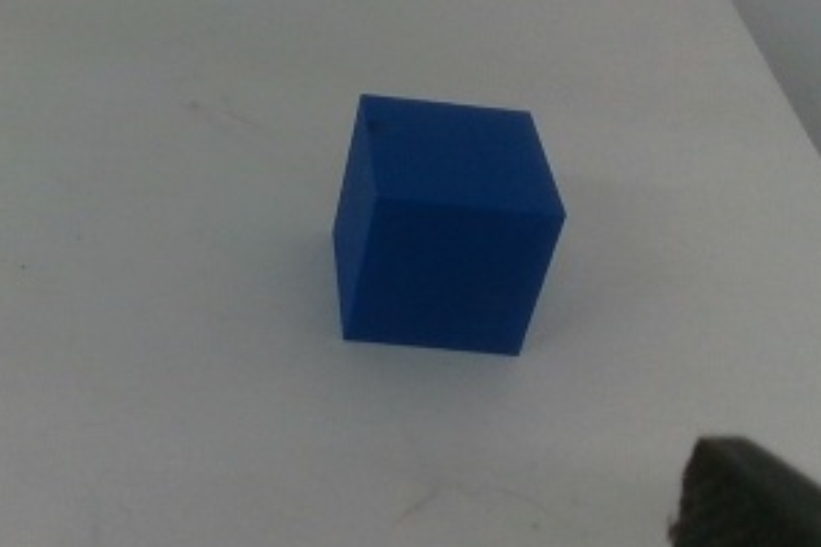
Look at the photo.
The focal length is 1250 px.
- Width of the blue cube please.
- About 65 millimeters.
